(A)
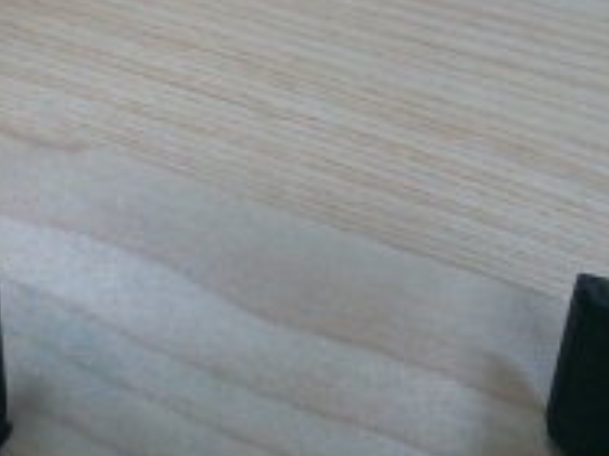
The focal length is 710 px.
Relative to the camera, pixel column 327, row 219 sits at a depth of 4.9 inches.
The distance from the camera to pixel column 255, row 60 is 5.6 inches.
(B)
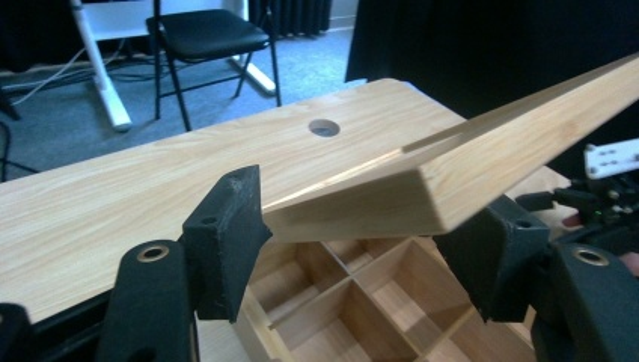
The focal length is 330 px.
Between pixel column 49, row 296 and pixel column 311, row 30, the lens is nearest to pixel column 49, row 296.
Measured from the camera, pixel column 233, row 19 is 51.0 inches away.
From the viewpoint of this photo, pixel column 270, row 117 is 20.6 inches away.
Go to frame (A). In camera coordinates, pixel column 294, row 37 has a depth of 5.7 inches.
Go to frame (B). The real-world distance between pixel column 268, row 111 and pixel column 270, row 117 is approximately 0.6 inches.
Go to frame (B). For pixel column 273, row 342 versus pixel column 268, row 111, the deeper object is pixel column 268, row 111.
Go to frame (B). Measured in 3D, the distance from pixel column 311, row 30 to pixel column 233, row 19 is 47.2 inches.
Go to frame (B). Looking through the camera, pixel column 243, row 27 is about 48.7 inches away.
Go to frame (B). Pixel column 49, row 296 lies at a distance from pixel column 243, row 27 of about 46.3 inches.
